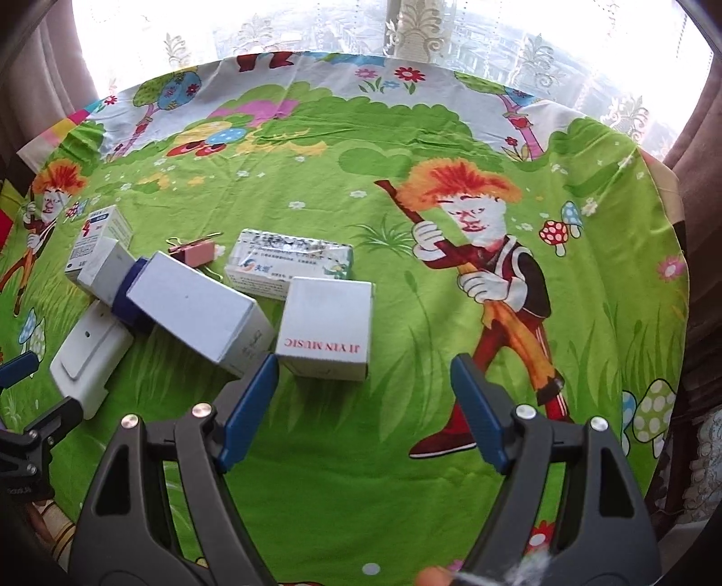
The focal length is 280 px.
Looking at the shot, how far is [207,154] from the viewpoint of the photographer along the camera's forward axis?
0.255 metres

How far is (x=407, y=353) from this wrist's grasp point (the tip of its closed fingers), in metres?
0.036

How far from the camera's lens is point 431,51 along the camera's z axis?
0.986 ft

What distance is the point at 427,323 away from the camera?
0.544ft

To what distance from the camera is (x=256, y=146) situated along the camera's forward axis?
0.259 m

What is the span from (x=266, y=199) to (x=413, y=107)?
0.221 m

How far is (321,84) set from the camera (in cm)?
31.2

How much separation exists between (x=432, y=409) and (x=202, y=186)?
268 millimetres

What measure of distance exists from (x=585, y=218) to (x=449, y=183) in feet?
0.452

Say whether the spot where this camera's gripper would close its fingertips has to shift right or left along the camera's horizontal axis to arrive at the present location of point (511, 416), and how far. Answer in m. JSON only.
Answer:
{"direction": "right", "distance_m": 0.044}

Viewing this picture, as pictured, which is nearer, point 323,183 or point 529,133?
point 323,183

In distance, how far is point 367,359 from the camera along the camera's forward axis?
0.385 feet

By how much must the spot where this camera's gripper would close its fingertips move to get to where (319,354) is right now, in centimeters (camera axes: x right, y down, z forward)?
(-2.0, -0.5, -1.5)

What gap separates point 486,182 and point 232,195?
0.785ft

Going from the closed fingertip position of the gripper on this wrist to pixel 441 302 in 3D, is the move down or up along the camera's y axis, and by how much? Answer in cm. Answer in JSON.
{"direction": "up", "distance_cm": 2.2}

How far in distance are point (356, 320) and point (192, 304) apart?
0.081 metres

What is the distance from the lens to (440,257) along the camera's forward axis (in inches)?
7.58

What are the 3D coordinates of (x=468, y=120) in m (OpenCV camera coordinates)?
(0.129, -0.200, 0.288)

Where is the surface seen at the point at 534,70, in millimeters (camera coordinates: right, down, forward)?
(265, -329, 278)

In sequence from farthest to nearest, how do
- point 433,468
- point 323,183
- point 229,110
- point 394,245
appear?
point 229,110, point 323,183, point 394,245, point 433,468

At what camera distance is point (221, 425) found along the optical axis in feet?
0.215

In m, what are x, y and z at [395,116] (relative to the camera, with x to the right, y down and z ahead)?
(0.037, -0.194, 0.288)

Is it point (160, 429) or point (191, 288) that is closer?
point (160, 429)

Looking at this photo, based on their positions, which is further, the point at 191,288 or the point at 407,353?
the point at 407,353

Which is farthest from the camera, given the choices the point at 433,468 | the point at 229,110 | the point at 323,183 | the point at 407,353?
the point at 229,110

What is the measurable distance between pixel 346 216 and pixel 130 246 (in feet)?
0.661

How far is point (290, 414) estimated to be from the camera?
13.4 centimetres
